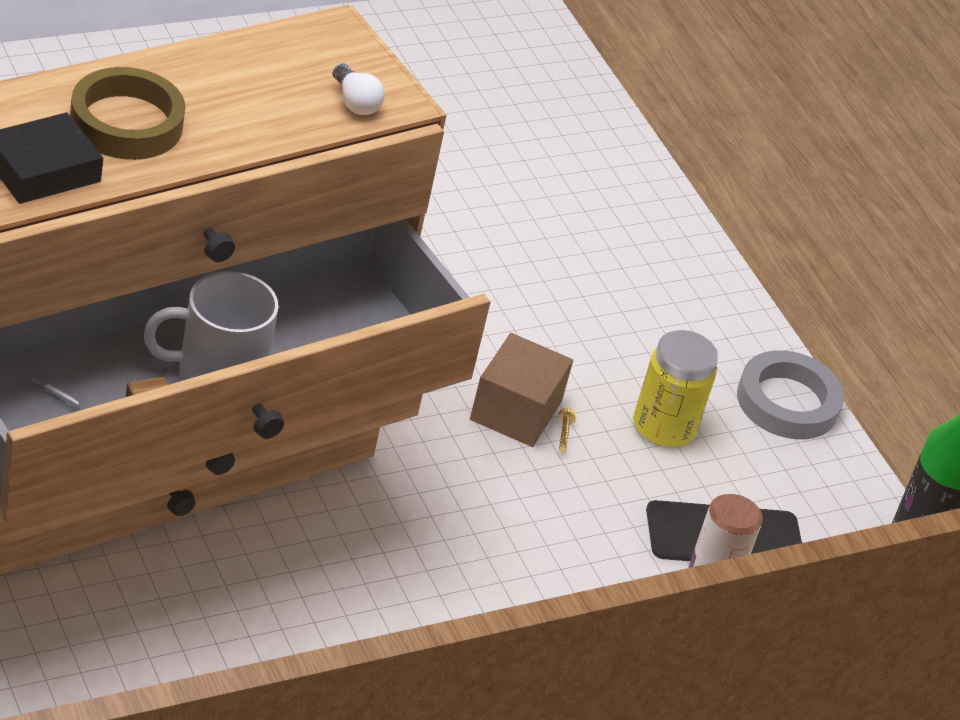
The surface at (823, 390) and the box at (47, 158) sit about 1.01 metres from each other.
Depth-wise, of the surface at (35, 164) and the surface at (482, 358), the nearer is the surface at (35, 164).
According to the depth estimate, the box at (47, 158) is 2.27 metres from the camera.
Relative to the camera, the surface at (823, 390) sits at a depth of 2.92 metres.
